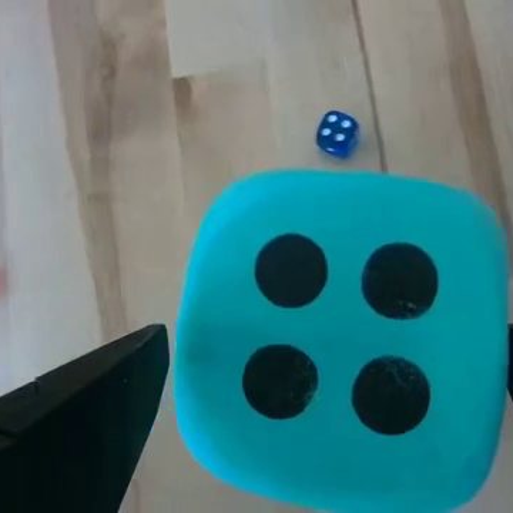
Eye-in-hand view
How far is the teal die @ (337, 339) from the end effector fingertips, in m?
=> 0.014 meters
